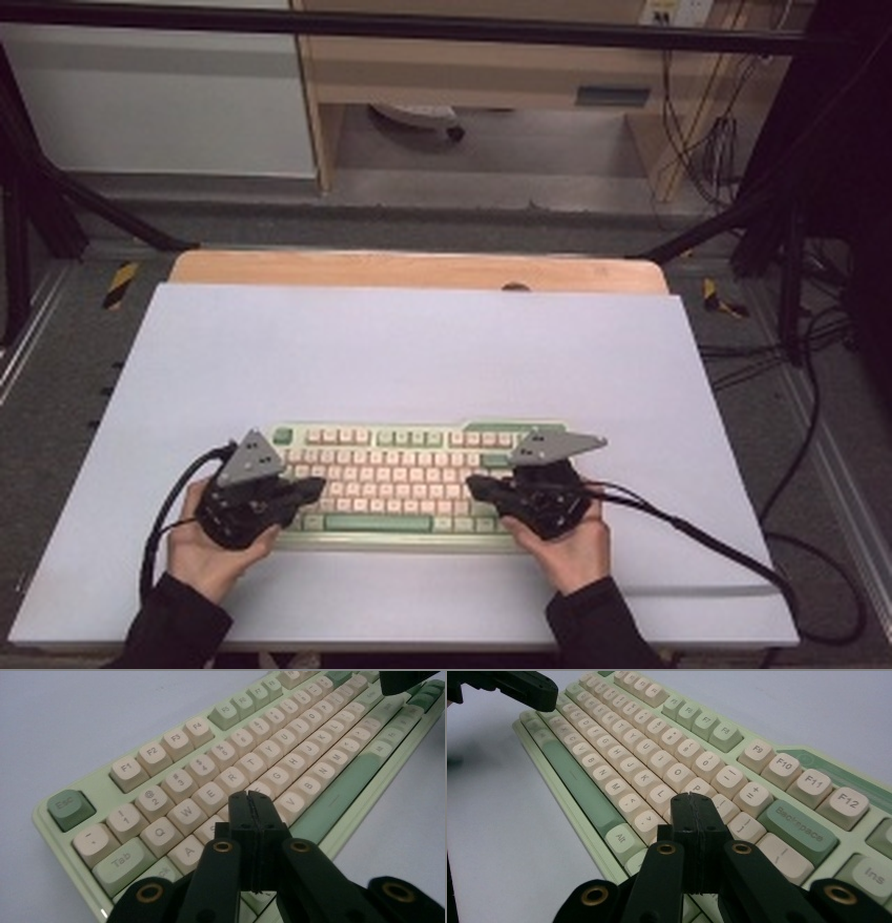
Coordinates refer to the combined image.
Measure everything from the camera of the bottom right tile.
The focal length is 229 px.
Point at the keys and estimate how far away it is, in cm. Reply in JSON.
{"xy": [657, 760], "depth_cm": 16.5}
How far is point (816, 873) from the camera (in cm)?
11.2
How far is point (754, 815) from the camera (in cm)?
13.2
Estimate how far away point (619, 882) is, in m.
0.12
